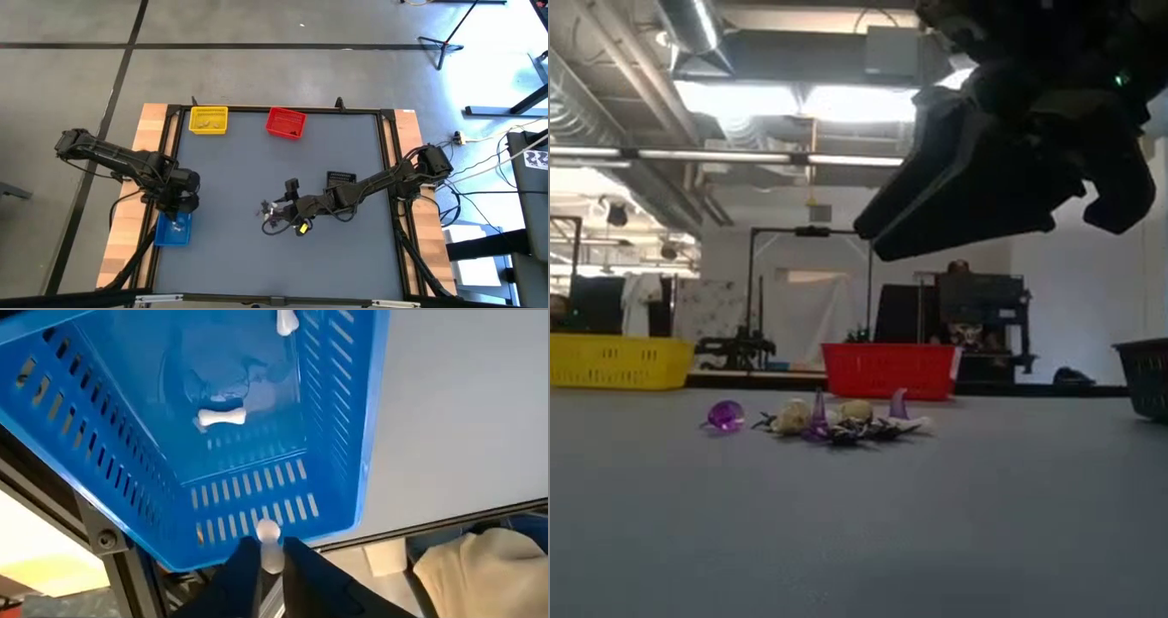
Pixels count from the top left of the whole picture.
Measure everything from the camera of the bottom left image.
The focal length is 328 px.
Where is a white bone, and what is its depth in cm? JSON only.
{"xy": [221, 417], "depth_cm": 17.8}
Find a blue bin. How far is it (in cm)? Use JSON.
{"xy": [145, 462], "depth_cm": 18.1}
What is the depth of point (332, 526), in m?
0.183
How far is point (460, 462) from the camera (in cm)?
24.9
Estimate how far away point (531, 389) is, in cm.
19.3
